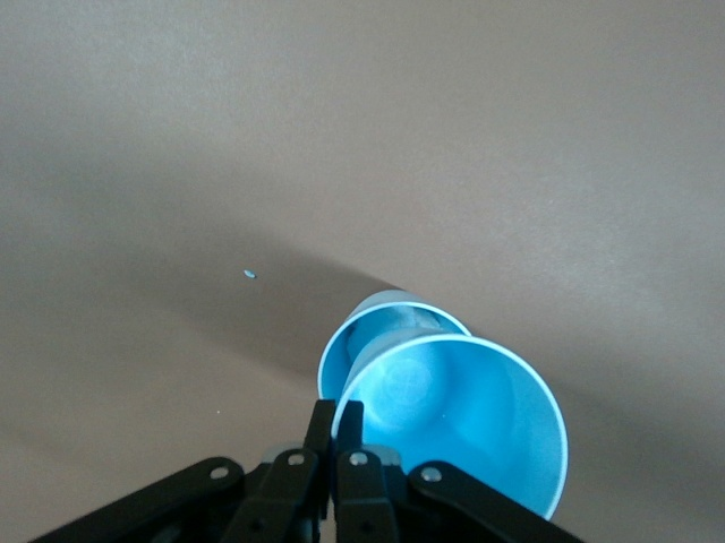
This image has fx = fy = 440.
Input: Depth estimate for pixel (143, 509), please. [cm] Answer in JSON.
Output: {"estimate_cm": 9.6}
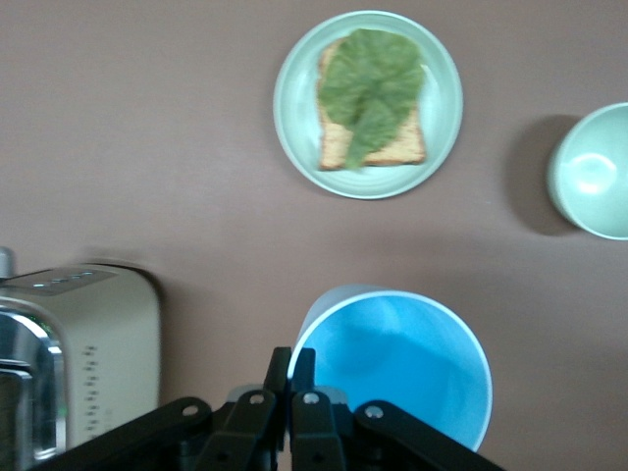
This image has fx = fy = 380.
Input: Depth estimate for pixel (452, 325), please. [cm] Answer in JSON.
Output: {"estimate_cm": 15.4}
